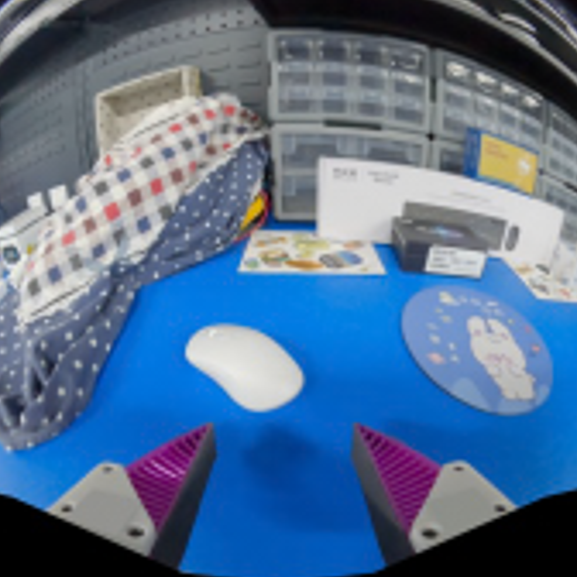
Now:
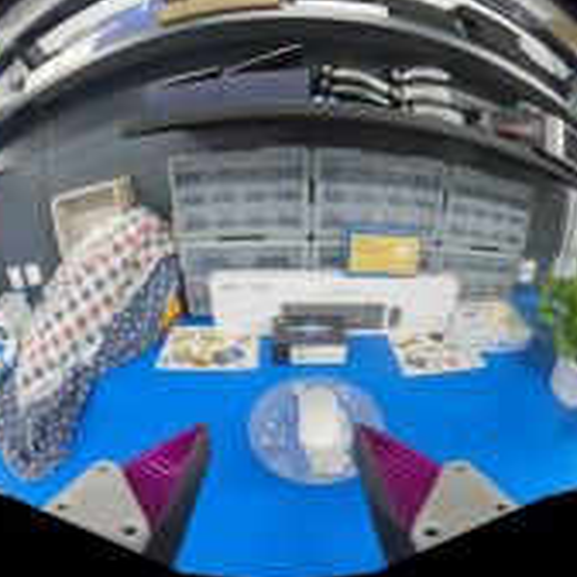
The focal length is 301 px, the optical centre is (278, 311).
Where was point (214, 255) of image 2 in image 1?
[319, 141]
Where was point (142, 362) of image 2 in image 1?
[216, 265]
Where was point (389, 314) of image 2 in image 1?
[509, 233]
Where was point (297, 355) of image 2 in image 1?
[434, 260]
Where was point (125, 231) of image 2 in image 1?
[202, 106]
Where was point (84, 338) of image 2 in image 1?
[135, 222]
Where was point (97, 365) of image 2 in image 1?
[148, 268]
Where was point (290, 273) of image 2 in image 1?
[413, 168]
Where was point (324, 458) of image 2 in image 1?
[510, 380]
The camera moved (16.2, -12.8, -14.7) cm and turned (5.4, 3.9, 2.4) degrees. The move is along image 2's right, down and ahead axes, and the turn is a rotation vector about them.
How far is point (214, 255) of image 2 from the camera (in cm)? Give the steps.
In image 1: (319, 141)
Lens distortion: too large to triangulate
Depth ~ 63.0 cm
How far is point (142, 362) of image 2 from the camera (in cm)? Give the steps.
In image 1: (216, 265)
Lens distortion: too large to triangulate
Depth ~ 58.0 cm
